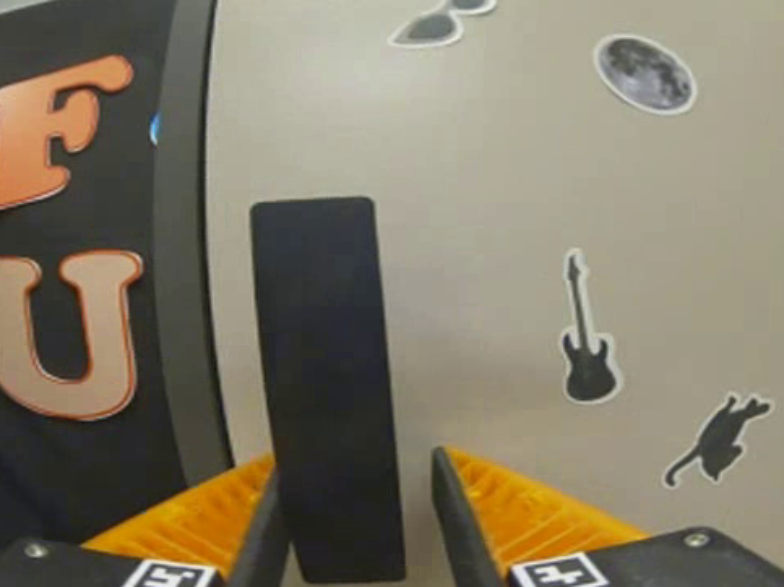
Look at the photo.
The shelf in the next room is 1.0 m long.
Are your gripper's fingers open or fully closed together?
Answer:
Open
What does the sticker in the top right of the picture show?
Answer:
It shows a full moon.
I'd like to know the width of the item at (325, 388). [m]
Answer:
0.032 m
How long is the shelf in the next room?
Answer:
1.0 m
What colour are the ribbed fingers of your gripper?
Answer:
The ribbed gripper fingers are orange.
